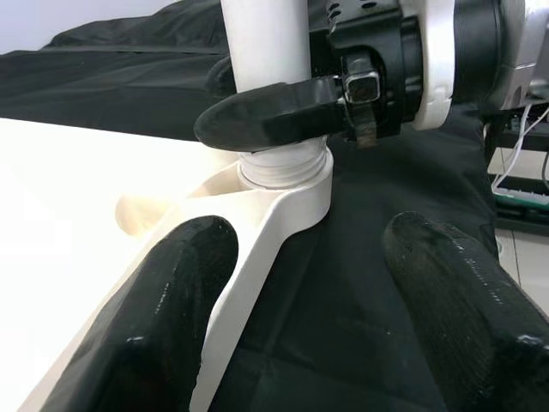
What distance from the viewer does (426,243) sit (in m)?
0.078

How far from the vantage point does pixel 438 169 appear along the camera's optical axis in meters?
0.251

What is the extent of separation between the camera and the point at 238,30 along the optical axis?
16.1 cm

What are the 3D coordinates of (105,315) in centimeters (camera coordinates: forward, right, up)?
(6.0, -3.0, -1.9)

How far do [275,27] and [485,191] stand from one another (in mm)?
179

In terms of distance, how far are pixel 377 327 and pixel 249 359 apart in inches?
2.56

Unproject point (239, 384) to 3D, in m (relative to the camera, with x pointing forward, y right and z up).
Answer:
(0.162, -0.017, -0.084)

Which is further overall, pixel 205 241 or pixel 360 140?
pixel 360 140

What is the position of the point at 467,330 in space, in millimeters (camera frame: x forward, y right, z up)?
(61, 34, -22)

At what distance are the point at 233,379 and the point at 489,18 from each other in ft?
0.619

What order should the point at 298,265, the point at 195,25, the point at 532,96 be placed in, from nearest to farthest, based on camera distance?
1. the point at 532,96
2. the point at 298,265
3. the point at 195,25

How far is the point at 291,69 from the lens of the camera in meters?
0.167

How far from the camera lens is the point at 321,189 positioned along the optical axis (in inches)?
8.27

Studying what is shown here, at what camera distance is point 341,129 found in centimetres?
16.0

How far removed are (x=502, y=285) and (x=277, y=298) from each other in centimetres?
14.2

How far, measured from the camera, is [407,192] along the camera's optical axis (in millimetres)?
240

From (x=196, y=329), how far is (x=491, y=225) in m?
0.212

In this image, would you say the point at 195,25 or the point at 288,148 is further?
the point at 195,25

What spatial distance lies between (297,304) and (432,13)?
148 mm

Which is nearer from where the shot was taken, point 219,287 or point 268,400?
point 219,287

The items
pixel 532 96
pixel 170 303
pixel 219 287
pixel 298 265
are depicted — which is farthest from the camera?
pixel 298 265

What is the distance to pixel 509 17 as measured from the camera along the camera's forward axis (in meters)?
0.131

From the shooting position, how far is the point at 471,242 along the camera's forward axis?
0.241ft
